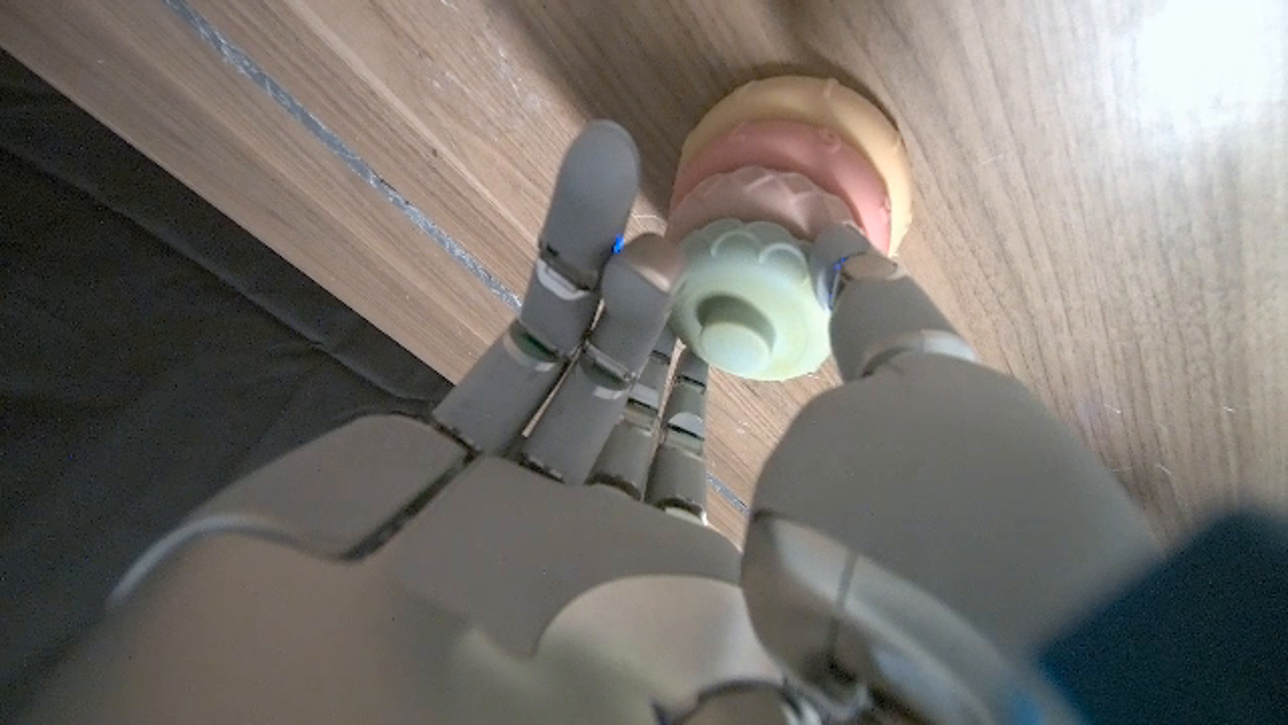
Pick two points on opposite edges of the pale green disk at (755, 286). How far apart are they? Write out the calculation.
True size ≈ 4.5 cm
Edge pixels: (743, 376), (764, 225)
Size in pixels = √((764 - 743)² + (376 - 225)²) = 152 px
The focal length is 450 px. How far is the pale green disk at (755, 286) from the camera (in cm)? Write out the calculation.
Distance = focal length × true size / size in pixels = 450 × 4.5 / 152 = 13.3 cm
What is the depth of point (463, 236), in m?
0.305
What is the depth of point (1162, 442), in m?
0.209
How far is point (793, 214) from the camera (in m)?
0.126
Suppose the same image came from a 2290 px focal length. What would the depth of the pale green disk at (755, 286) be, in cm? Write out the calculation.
Distance = focal length × true size / size in pixels = 2290 × 4.5 / 152 = 67.8 cm
